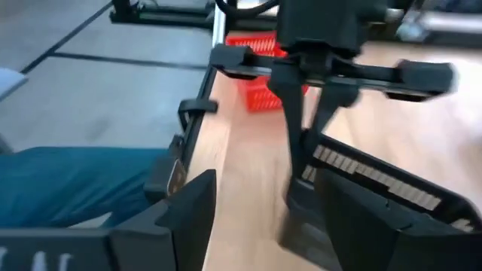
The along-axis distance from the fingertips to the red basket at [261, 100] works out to 268 millimetres.
